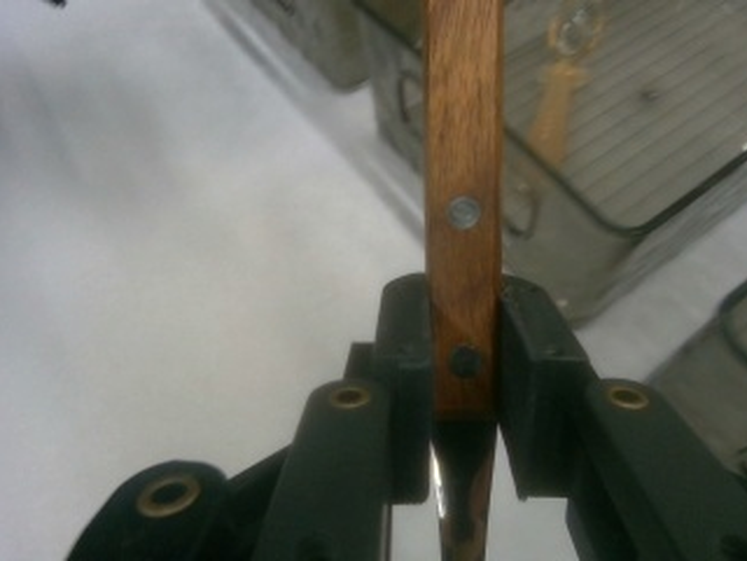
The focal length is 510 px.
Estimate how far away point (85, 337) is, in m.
0.224
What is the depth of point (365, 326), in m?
0.221
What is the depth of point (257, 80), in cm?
29.6
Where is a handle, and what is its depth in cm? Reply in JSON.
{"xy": [463, 176], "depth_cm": 8.1}
